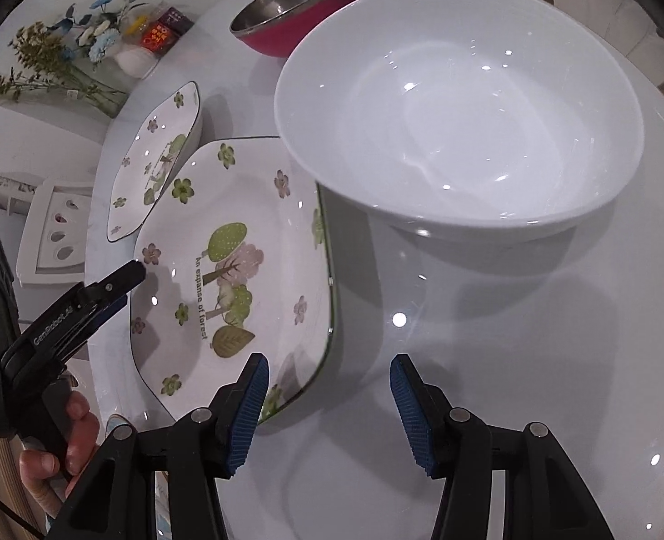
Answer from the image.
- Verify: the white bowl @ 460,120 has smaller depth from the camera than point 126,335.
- yes
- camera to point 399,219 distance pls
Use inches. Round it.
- ~3 in
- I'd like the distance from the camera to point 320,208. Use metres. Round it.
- ~0.12 m
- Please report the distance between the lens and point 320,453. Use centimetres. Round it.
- ~13 cm
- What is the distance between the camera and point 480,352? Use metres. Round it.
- ~0.11 m
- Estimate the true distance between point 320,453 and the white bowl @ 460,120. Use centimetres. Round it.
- ~20 cm
